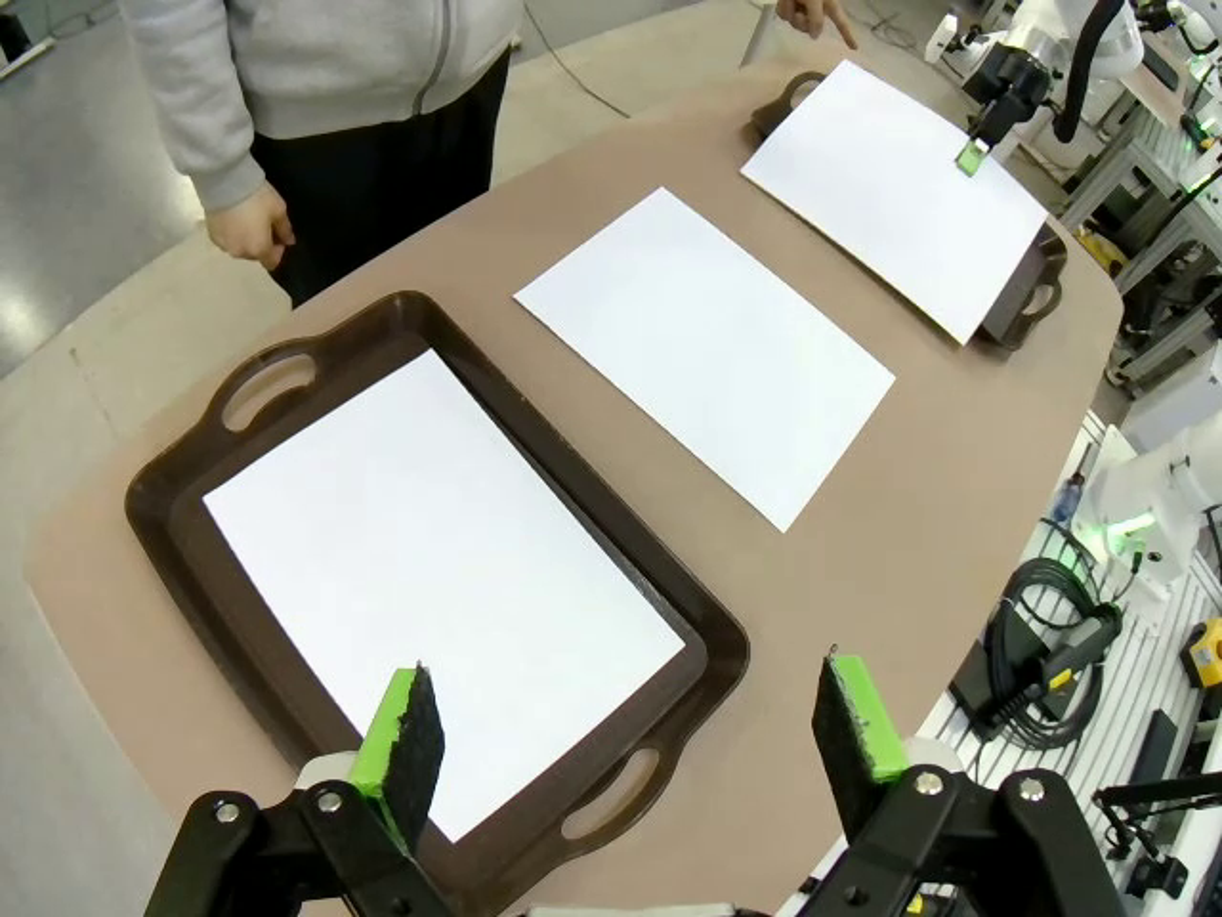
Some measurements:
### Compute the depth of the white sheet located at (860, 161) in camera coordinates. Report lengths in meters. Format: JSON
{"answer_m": 0.676}

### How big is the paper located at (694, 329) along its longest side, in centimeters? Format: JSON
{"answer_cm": 29.3}

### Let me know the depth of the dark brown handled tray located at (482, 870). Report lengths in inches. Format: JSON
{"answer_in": 15.4}

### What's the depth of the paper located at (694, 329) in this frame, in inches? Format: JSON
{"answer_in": 23.2}

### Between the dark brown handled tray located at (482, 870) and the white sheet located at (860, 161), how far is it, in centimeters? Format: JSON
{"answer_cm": 75.5}

